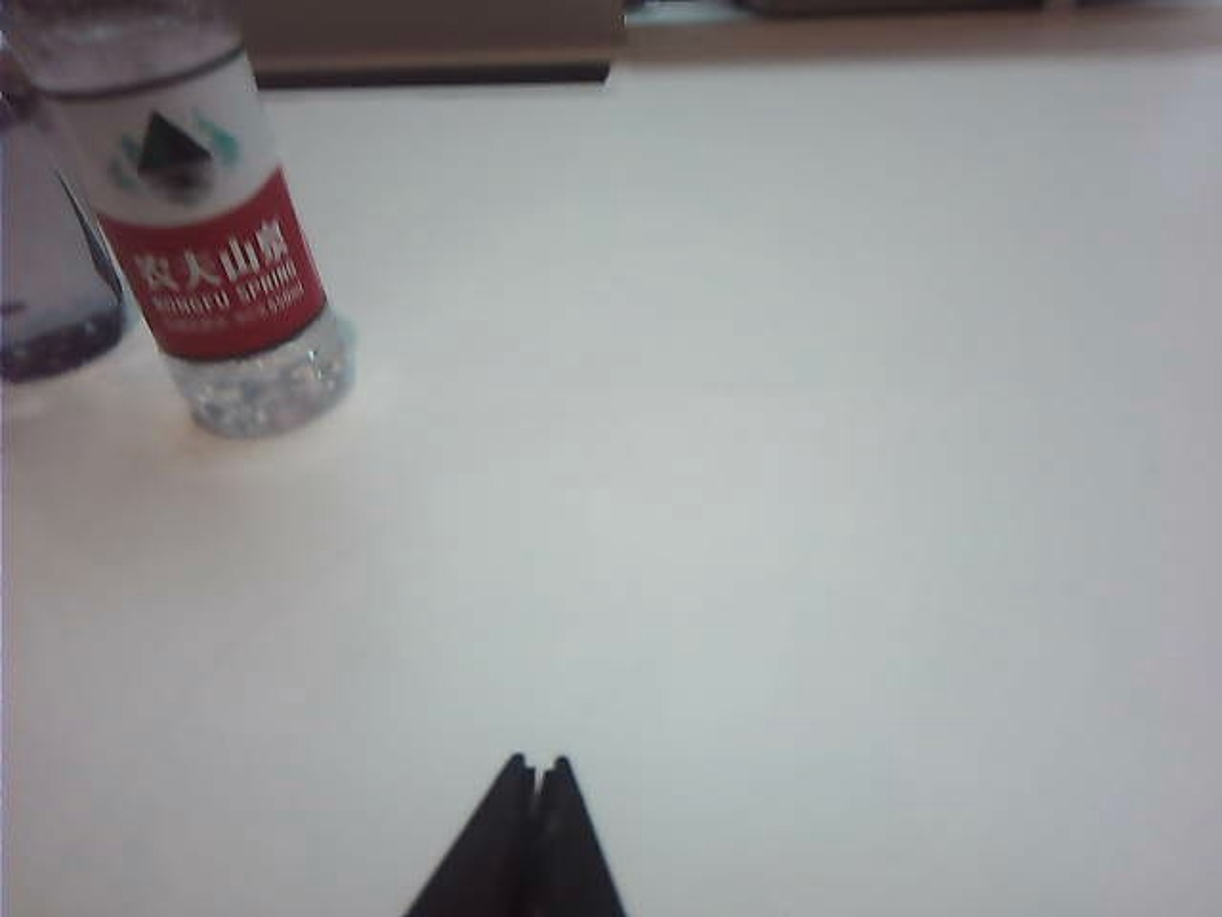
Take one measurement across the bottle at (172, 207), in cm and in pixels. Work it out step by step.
Actual span: about 5.9 cm
Edge pixels: (103, 232), (282, 170)
Apparent span = sqrt((282 - 103)^2 + (232 - 170)^2) = 189 px
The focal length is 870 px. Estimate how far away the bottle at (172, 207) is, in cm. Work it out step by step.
Distance from the camera = focal length * actual span / apparent span = 870 * 5.9 / 189 = 27.2 cm
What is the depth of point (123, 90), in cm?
24.8
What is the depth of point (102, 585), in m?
0.28
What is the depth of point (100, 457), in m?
0.33
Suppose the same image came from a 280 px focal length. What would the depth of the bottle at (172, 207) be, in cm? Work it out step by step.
Distance from the camera = focal length * actual span / apparent span = 280 * 5.9 / 189 = 8.7 cm
